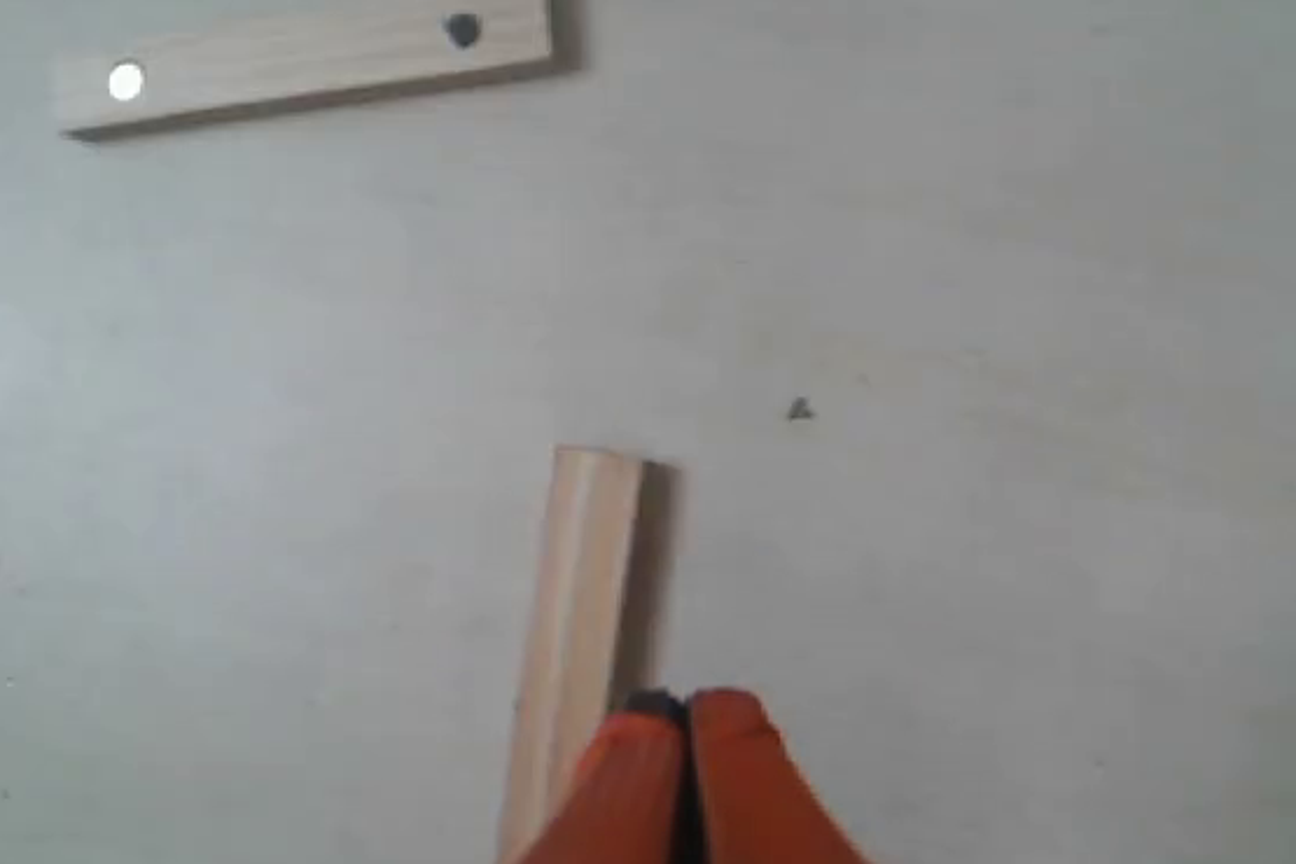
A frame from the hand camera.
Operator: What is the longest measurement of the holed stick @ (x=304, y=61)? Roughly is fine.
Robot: 11 centimetres
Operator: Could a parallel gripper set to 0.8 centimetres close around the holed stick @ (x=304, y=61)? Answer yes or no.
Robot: no
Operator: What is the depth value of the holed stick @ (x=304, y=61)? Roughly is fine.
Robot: 24 centimetres
